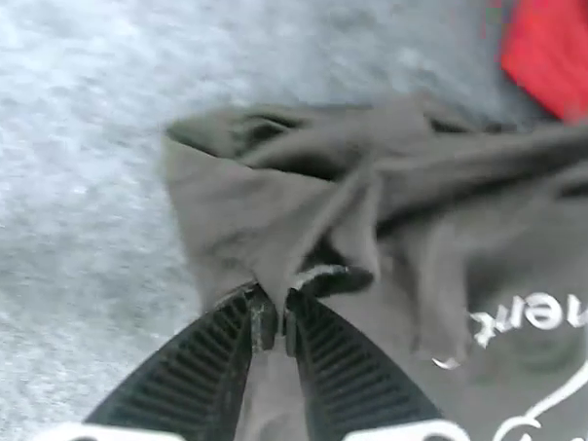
1. Range to the spot at (171,117) (centimetres)? No need to be exact.
It's about 15cm away.
2. Checking: how far is the spot at (353,295) from my camera right now (centimetres)? No need to be exact.
I'd say 15cm.
3. Which one is more in the foreground, the spot at (354,440) or the spot at (45,81)?
The spot at (354,440).
4. Check whether the distance from the camera to the dark shirt located at (280,207) is below 20cm. Yes or no?
Yes.
5. Could you tell me how far apart the spot at (389,201) and the dark shirt located at (280,207) really are (centimetres)? No need to be exact.
~3cm
6. Depth-wise, the spot at (389,201) or the spot at (170,205): which comes first?
Closer: the spot at (389,201)
